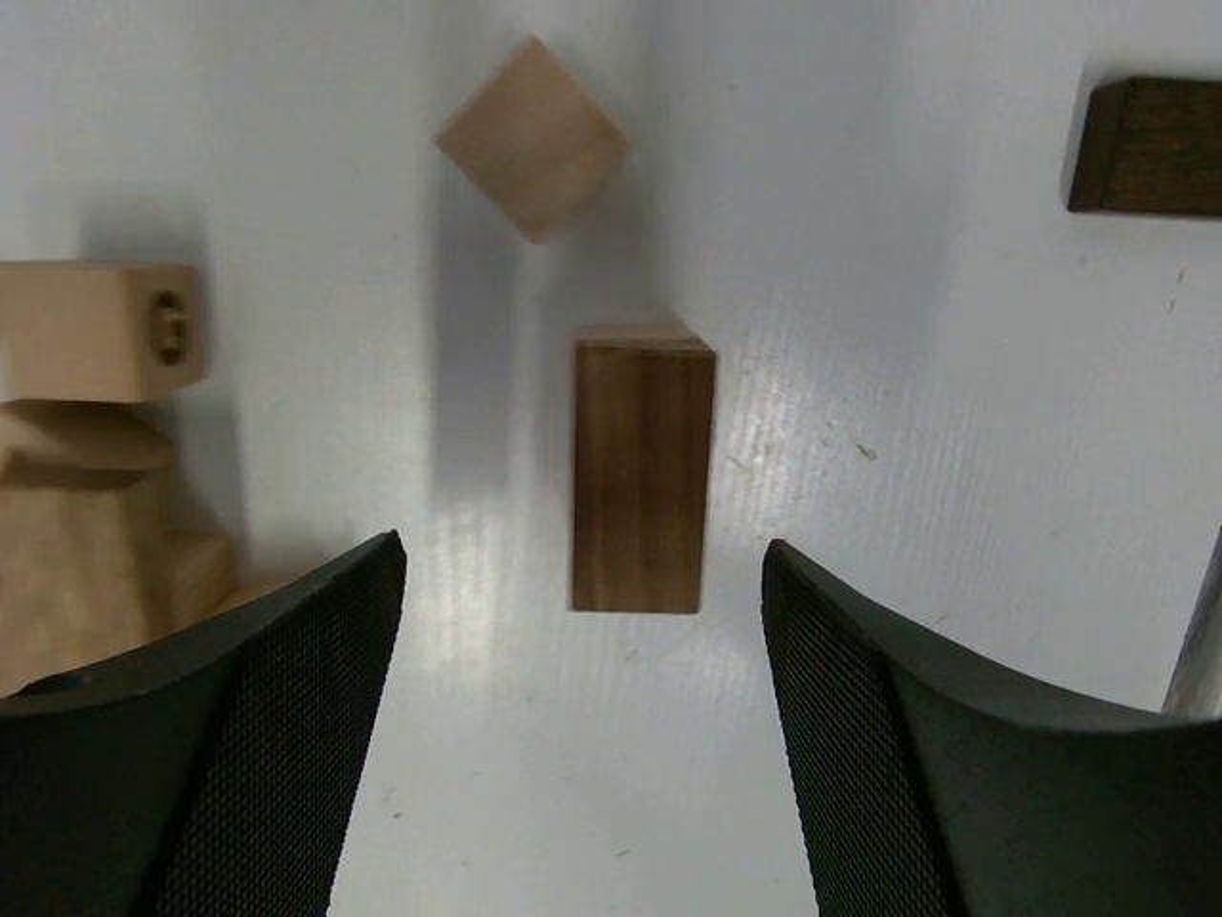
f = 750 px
Operator: Which half of the picture (right or left) would you mask so that the tower stays visible?
[A] right [B] left
Robot: A
Operator: If objects are stored in an array ordered by image column, with index 0 at the left, which gets index 0: the dark brown block seen at (644, 472) or the tower?
[A] the tower [B] the dark brown block
Robot: A
